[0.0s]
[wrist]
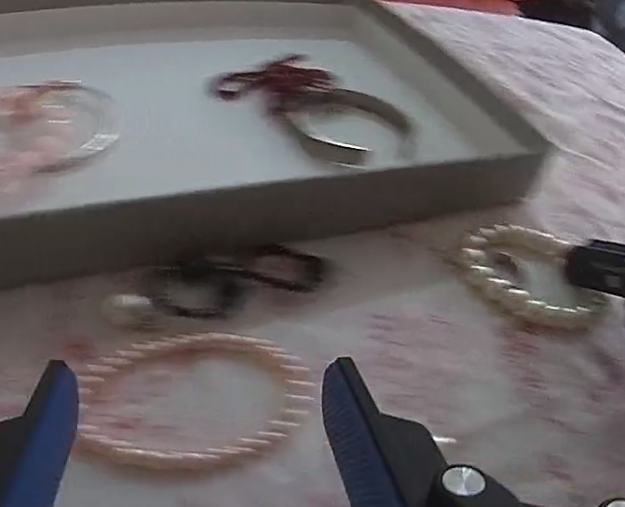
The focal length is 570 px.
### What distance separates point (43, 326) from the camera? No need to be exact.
17 centimeters

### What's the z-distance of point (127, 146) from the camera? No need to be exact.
24 centimeters

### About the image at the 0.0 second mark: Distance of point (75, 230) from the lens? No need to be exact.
17 centimeters

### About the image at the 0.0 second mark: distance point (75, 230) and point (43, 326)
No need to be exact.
3 centimeters

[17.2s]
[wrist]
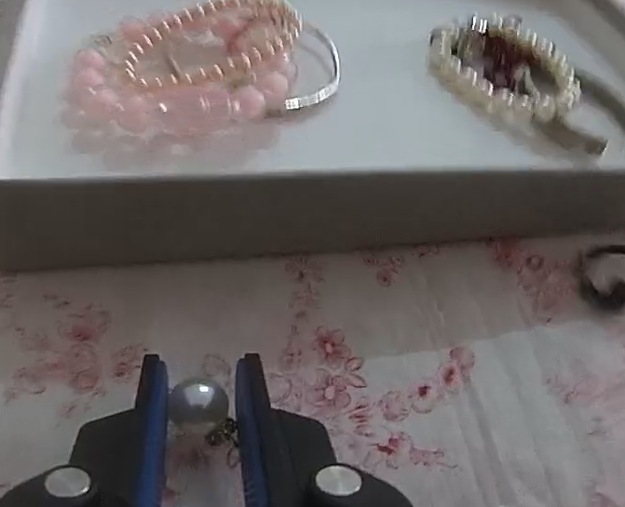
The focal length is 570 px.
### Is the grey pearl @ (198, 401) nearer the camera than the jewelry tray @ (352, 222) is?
Yes

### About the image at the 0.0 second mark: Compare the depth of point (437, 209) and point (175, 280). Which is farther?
Point (437, 209)

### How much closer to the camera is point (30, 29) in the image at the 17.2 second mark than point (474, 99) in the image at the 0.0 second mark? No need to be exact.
12 centimeters

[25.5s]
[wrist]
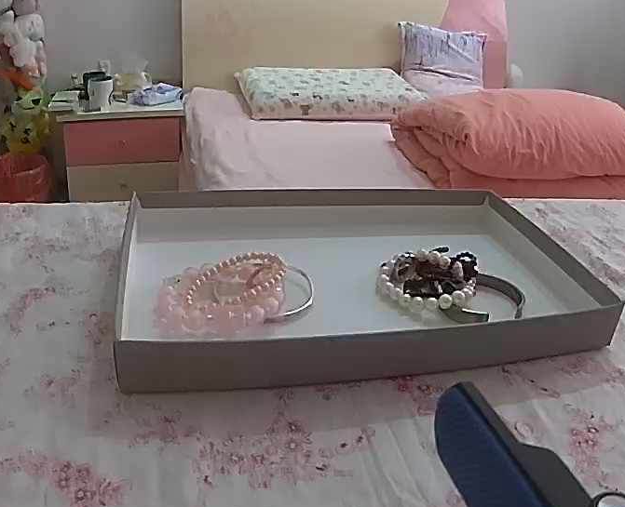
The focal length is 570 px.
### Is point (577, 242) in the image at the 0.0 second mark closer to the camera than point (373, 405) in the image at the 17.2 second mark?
No

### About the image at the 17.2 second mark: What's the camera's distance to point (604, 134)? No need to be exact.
24 centimeters

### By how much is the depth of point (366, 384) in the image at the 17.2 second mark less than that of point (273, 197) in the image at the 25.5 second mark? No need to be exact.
33 centimeters

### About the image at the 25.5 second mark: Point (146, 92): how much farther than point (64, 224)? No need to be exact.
158 centimeters

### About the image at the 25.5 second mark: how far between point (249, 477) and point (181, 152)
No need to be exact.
191 centimeters

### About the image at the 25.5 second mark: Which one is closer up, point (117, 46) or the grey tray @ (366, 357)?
The grey tray @ (366, 357)

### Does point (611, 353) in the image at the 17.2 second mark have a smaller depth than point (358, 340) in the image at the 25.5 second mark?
Yes

